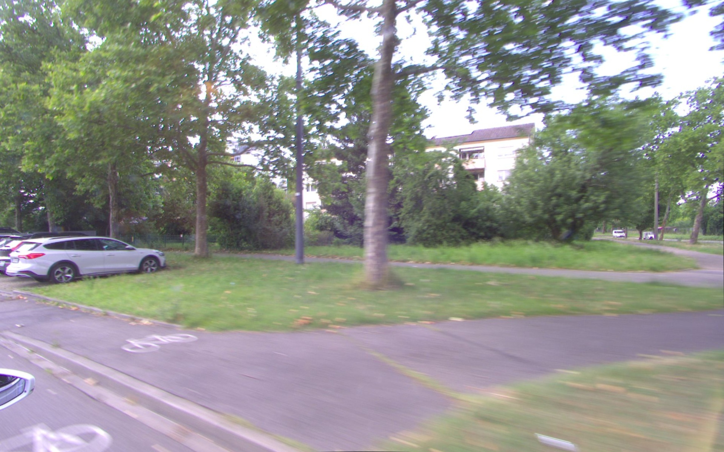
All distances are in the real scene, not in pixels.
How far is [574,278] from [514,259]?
410cm

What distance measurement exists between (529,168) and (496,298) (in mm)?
19947

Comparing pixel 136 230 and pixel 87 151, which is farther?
pixel 136 230

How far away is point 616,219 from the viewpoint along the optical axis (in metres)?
19.8

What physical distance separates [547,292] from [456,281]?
2.21 m

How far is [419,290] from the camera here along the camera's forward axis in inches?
312

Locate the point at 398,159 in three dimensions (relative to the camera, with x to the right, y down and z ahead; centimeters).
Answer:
(119, -238, 1242)

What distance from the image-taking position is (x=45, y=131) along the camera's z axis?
40.3 feet

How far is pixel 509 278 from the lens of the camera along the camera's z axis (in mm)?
10949

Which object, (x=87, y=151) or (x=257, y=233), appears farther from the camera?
(x=257, y=233)

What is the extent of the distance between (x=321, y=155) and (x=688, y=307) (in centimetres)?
1595

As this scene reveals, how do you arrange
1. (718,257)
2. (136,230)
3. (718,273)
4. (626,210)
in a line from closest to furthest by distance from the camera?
(718,273)
(626,210)
(718,257)
(136,230)

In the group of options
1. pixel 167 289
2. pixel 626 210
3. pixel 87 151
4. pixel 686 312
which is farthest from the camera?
pixel 626 210

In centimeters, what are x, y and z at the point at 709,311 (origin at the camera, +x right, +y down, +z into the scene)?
(644, 140, 687)

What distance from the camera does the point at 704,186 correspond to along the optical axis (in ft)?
103

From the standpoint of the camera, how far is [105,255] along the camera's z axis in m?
12.9

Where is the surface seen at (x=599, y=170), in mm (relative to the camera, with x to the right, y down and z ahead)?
(12814, -3244, 19983)

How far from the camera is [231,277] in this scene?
10.7m

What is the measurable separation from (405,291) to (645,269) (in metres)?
11.6

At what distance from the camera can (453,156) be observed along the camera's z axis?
22.2m

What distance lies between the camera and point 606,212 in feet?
64.0

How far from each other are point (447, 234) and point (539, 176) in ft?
20.4

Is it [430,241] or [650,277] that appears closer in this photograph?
[650,277]
